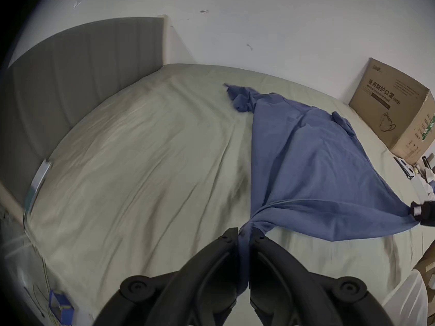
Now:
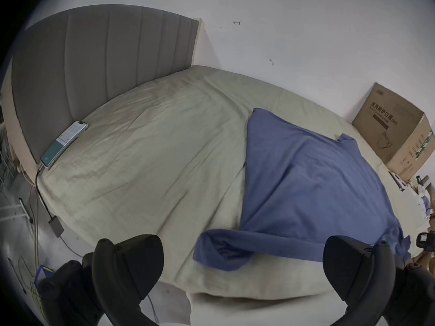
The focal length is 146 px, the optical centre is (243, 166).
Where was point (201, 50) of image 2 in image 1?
[172, 47]
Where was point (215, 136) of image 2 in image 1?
[159, 157]
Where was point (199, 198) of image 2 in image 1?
[131, 248]
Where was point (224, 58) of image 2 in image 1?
[197, 51]
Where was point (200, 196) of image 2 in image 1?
[132, 246]
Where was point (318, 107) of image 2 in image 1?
[307, 90]
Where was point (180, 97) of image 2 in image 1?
[134, 110]
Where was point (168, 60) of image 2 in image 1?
[132, 67]
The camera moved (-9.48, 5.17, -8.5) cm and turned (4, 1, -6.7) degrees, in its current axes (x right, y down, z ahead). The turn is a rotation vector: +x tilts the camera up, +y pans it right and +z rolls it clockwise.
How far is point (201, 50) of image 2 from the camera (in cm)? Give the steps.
In image 1: (172, 47)
Lens distortion: too large to triangulate
Estimated depth ≈ 84.6 cm
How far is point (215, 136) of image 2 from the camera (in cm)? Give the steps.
In image 1: (159, 157)
Lens distortion: too large to triangulate
Estimated depth ≈ 32.6 cm
